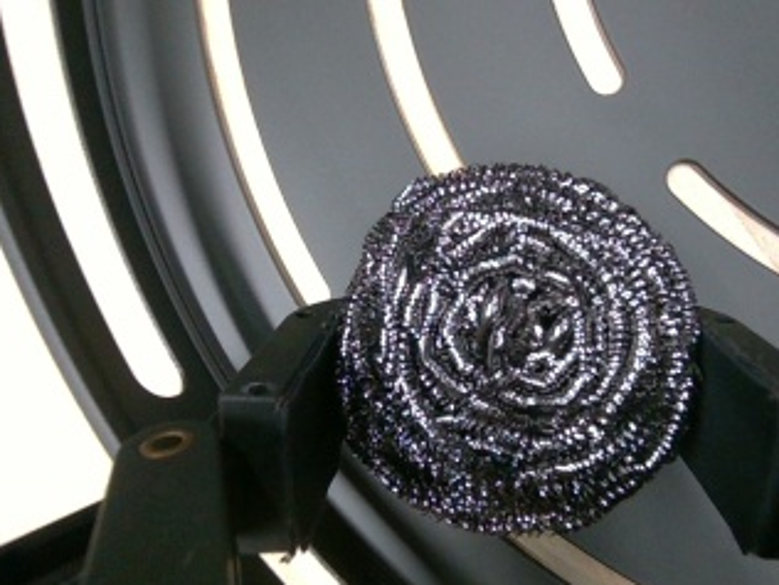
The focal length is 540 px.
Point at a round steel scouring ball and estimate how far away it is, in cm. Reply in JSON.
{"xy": [521, 329], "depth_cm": 6.8}
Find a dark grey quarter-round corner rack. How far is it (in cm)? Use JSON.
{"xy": [730, 104], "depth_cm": 11.7}
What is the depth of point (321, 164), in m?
0.125
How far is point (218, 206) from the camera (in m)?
0.126
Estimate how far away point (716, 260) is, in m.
0.117
